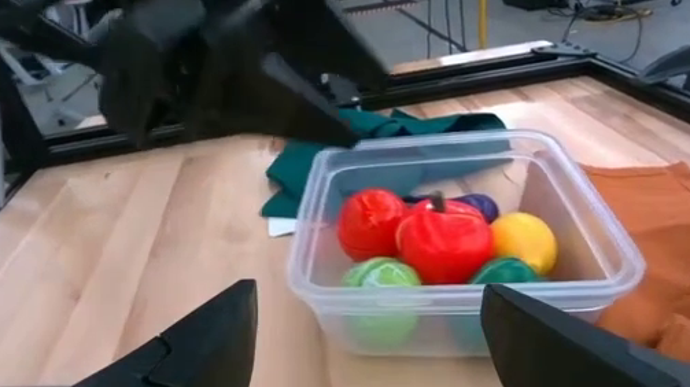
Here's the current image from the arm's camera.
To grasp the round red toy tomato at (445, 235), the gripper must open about 0.053m.
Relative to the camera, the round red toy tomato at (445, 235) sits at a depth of 0.258m.
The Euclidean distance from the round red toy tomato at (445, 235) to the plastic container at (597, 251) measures 0.077m.
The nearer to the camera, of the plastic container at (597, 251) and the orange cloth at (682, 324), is the orange cloth.
